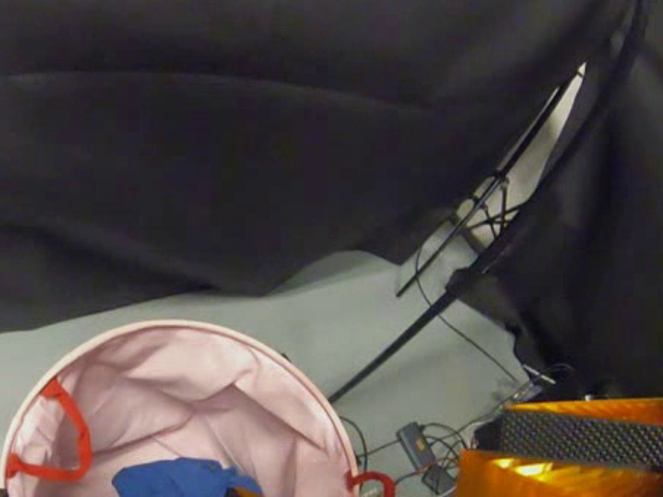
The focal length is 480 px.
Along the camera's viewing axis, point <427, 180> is 873 millimetres out.
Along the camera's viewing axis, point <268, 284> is 961 millimetres out.
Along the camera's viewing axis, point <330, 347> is 1099 millimetres out.
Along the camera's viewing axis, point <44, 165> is 493 millimetres out.
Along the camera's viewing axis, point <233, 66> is 525 millimetres out.
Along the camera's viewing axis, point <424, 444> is 1140 millimetres out.
